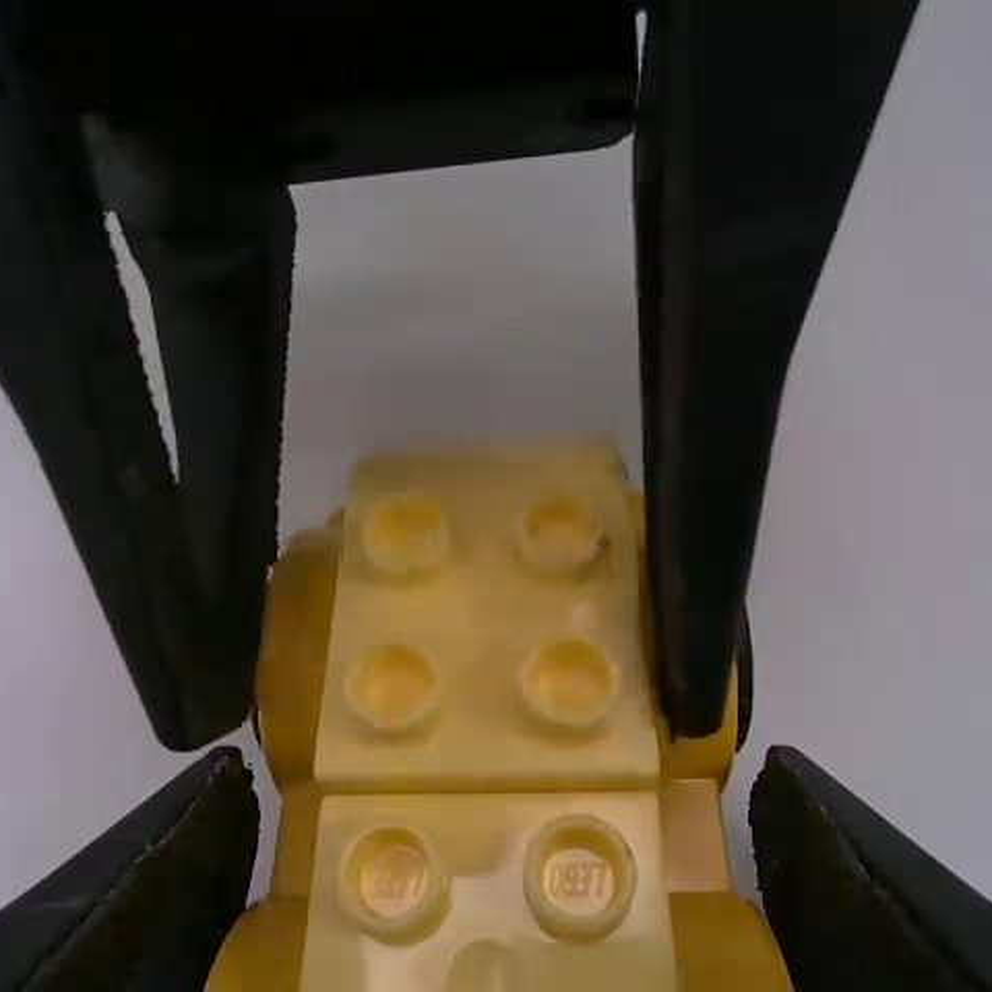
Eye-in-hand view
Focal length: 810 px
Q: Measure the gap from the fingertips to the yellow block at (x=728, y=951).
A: 3.3 centimeters
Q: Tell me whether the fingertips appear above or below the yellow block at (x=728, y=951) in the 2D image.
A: above
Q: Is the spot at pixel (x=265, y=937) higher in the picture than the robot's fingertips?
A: no
